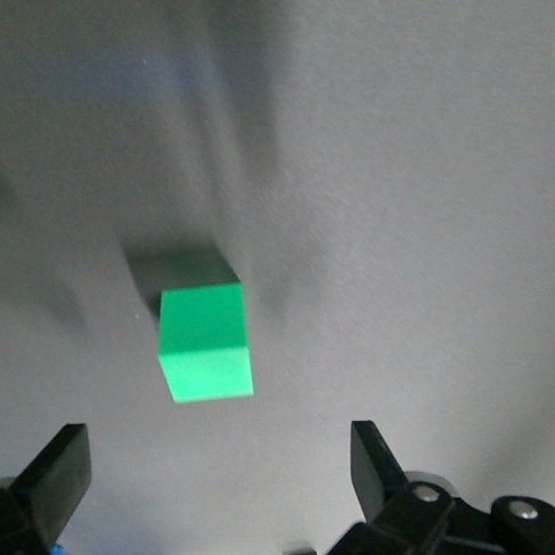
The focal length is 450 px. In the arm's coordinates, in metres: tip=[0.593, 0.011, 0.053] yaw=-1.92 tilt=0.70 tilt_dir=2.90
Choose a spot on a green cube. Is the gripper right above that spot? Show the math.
Green cube: pixel (206, 343)
Where the gripper would land: (217, 381)
Error right in the image ≈ -0.003 m
Error up in the image ≈ 0.020 m
Image right, in the arm's axes = (cos(yaw), sin(yaw)) = (cos(-1.92), sin(-1.92)) = (-0.342, -0.940)
Image up, in the arm's axes = (-sin(yaw), cos(yaw)) = (0.940, -0.342)
Move = error right × image right + error up × image up = -0.003 × (-0.342, -0.940) + 0.020 × (0.940, -0.342) = (0.020, -0.004) m
New position = tip + move = (0.593, 0.011) + (0.020, -0.004) = (0.613, 0.007) m
Length of the move = √(0.020² + (-0.004)²) = 0.02040 m
Lined up (within 0.02 m)? 0.02040 ≥ 0.02, so no
